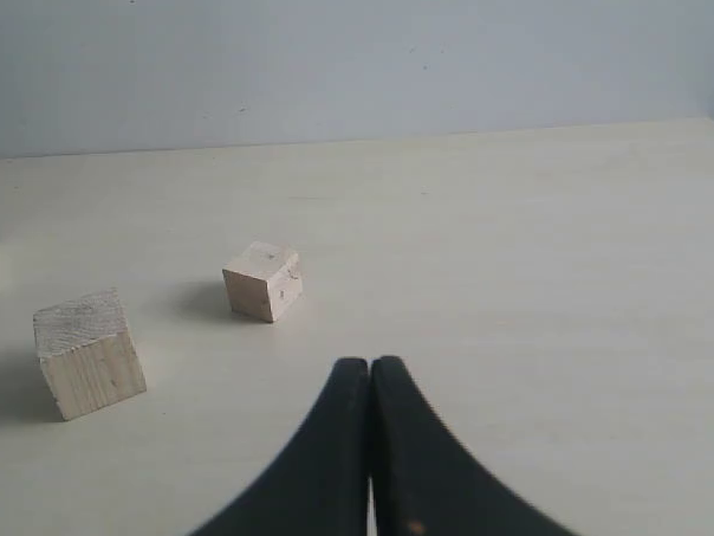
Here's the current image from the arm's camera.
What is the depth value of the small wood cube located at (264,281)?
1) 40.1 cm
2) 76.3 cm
1
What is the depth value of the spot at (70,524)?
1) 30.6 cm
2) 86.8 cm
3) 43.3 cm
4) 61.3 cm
1
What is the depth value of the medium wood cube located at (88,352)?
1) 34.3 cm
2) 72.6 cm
1
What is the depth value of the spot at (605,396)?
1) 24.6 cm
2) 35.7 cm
2
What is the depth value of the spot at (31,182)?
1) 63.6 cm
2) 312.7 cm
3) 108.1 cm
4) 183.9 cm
1
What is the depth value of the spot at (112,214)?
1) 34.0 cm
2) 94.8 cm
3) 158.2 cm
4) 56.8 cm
4
